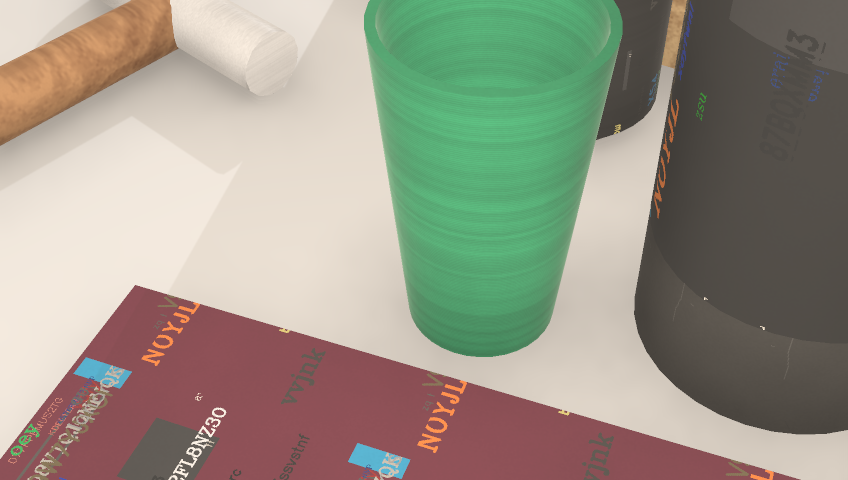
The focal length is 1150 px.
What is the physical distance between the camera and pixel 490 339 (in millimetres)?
344

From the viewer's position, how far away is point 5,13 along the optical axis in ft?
1.60

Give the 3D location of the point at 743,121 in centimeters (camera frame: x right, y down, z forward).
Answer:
(7.5, -2.8, 27.1)

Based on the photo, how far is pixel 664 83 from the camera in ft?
1.48

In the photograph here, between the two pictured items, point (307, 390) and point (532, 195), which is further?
point (307, 390)

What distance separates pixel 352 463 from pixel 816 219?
134mm

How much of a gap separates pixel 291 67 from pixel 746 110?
22.4 centimetres

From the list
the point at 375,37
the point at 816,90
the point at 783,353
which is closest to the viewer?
the point at 816,90

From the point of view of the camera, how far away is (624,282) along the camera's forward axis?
0.37 metres

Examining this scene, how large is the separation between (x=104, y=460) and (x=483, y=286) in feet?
0.37

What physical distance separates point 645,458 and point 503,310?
0.06 meters

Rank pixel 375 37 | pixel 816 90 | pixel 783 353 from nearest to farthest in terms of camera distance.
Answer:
pixel 816 90 → pixel 375 37 → pixel 783 353

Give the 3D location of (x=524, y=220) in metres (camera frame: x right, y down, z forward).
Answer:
(0.027, -0.005, 0.305)

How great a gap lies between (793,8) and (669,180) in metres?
0.07

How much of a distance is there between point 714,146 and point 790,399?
8.2 cm

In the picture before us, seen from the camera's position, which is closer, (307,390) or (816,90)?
(816,90)

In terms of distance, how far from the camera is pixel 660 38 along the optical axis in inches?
15.92

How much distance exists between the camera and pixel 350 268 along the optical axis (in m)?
0.38

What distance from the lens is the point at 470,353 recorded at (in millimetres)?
350

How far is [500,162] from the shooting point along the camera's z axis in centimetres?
28.6

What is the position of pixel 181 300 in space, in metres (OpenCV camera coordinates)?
(-0.074, 0.019, 0.350)

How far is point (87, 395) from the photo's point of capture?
1.064 ft
